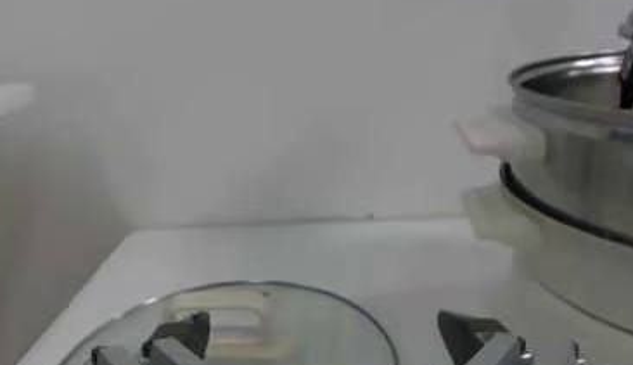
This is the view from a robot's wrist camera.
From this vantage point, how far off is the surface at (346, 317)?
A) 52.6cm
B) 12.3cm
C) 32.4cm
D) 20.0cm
A
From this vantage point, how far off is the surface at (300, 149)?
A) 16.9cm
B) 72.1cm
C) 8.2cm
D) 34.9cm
B
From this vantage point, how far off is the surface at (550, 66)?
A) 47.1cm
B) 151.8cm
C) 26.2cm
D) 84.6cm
A
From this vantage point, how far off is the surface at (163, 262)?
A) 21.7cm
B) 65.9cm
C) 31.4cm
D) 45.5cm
B
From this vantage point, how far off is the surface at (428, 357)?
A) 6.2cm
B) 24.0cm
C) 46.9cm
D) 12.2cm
C
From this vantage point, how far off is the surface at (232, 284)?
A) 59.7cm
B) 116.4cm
A
